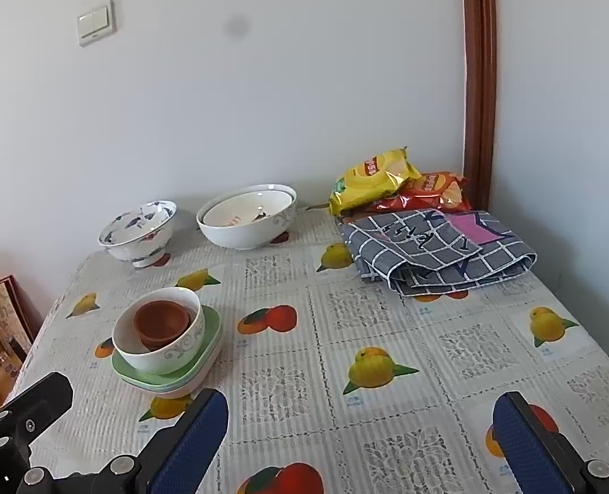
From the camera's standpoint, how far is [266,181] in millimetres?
768

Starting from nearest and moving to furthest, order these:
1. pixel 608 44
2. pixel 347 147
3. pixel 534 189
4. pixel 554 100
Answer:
pixel 608 44, pixel 554 100, pixel 534 189, pixel 347 147

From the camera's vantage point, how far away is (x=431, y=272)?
47.4cm

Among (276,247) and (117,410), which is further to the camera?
(276,247)

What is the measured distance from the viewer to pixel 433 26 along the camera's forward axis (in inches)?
24.83

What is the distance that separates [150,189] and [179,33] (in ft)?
1.14

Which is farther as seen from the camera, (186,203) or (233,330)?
(186,203)

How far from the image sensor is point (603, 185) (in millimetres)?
406

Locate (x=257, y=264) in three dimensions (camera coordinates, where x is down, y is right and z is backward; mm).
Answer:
(28, -78, -583)

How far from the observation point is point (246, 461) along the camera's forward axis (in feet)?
0.96

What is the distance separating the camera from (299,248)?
612mm

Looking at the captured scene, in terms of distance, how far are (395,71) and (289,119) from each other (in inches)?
9.89

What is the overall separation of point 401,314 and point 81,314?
0.56m

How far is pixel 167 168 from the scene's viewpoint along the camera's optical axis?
726mm

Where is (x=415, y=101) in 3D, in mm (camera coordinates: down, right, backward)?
(-336, 234, -715)

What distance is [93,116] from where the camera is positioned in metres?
0.64

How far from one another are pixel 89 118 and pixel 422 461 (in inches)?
33.91
